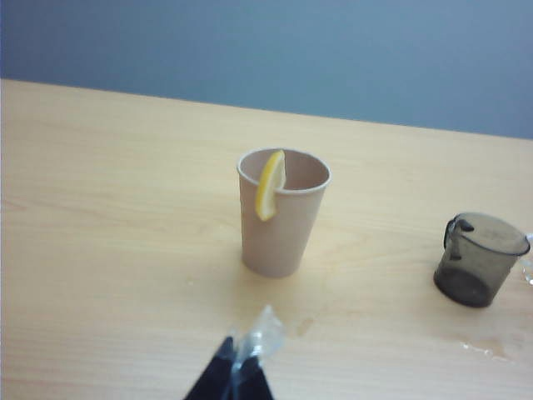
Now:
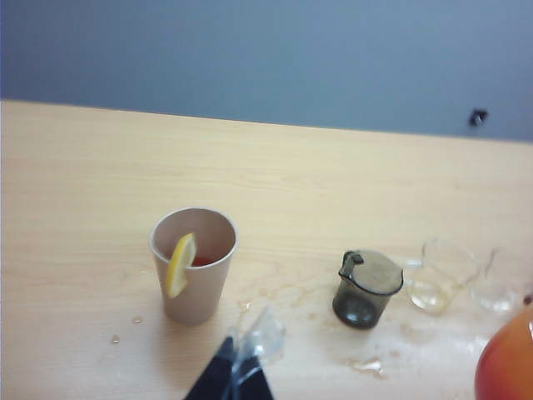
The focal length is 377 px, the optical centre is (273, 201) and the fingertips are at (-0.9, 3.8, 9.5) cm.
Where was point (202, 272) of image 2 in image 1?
[293, 199]
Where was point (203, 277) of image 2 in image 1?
[292, 210]
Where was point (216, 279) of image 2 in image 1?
[305, 220]
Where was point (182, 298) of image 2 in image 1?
[266, 238]
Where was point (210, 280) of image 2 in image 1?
[298, 219]
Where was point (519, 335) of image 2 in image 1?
out of view
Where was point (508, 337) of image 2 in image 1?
out of view
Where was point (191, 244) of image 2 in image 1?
[283, 164]
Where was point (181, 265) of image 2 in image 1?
[273, 184]
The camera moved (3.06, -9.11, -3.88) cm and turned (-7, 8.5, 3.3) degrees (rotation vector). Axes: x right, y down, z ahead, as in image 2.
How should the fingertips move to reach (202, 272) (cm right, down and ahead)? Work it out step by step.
Same point in image 1: (293, 199)
Lens distortion: small
With the camera's turn undone = (293, 199) rotated by (7, -8.5, -3.3) degrees = (235, 153)
Parallax in y = 153 - 272 = -119 px
Pixels from centre = 153 - 201 = -48 px
Depth = (focal length * move down - pixels from centre * move ahead) / parallax = (377 * (-9.11) - (-48) * (-3.88)) / (-119) = (-3434.47 - 186.24) / (-119) = -3620.71 / (-119) = 30.4 cm
Right of the camera = (x - centre x) * depth / focal length = (202 - 273) * 30.4 / 377 = -5.7 cm
Down from the camera = (y - centre y) * depth / focal length = (272 - 201) * 30.4 / 377 = 5.7 cm
Offset = (right, down, depth) - fingertips = (-5.7, 5.7, 30.4) - (-0.9, 3.8, 9.5) = (-4.8, 1.9, 20.9) cm
Is that point where the fingertips would close? no
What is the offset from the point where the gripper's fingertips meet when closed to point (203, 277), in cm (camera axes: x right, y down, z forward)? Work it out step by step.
Same point in image 1: (292, 210)
Lens distortion: small
With the camera's turn undone = (292, 210) rotated by (7, -8.5, -3.3) degrees = (235, 164)
Parallax in y = 164 - 277 = -113 px
Pixels from centre = 164 - 201 = -37 px
Depth = (focal length * move down - pixels from centre * move ahead) / parallax = (377 * (-9.11) - (-37) * (-3.88)) / (-113) = (-3434.47 - 143.56) / (-113) = -3578.03 / (-113) = 31.7 cm
Right of the camera = (x - centre x) * depth / focal length = (203 - 273) * 31.7 / 377 = -5.9 cm
Down from the camera = (y - centre y) * depth / focal length = (277 - 201) * 31.7 / 377 = 6.4 cm
Offset = (right, down, depth) - fingertips = (-5.9, 6.4, 31.7) - (-0.9, 3.8, 9.5) = (-5.0, 2.6, 22.2) cm
Is that point where the fingertips would close? no
